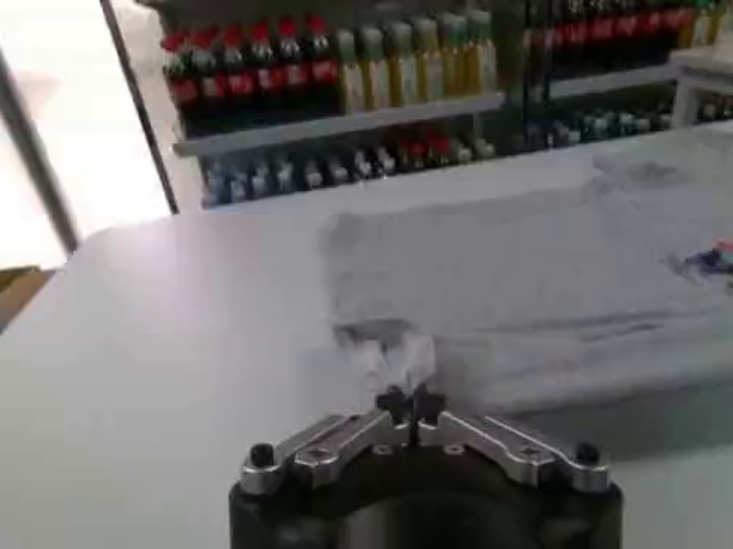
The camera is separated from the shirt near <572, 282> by 348 millimetres.
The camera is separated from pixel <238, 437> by 276 millimetres.
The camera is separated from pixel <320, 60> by 1260 millimetres.
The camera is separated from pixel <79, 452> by 281 millimetres.
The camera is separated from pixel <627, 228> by 406 millimetres.
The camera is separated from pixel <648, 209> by 436 millimetres.
